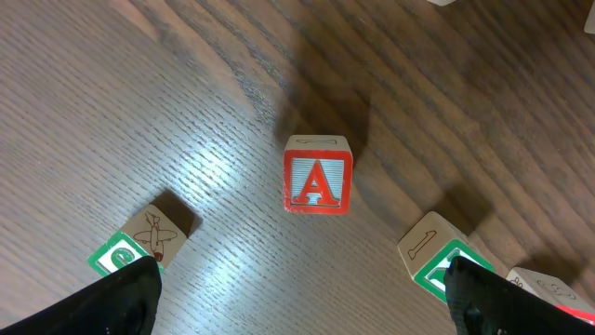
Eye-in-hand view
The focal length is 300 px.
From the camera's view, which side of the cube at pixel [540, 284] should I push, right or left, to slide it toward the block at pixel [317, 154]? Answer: Right.
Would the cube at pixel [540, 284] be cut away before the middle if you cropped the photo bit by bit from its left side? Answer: No.
